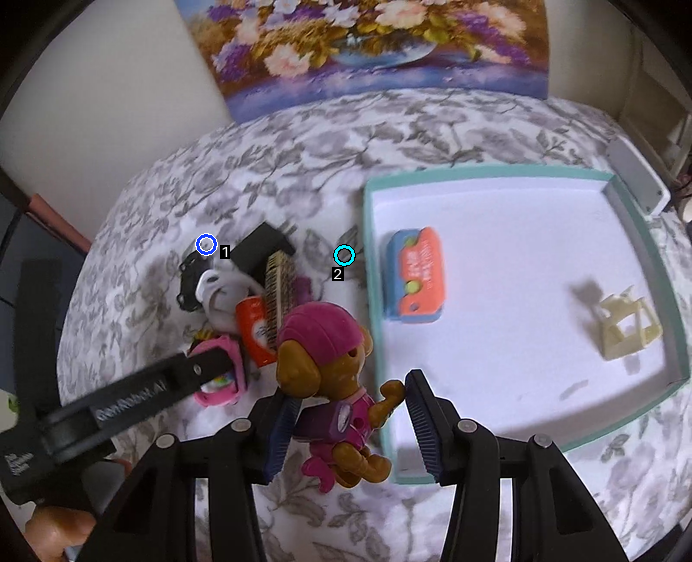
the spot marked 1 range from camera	28.2 cm.
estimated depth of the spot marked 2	22.5 cm.
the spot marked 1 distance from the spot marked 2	18.0 cm.
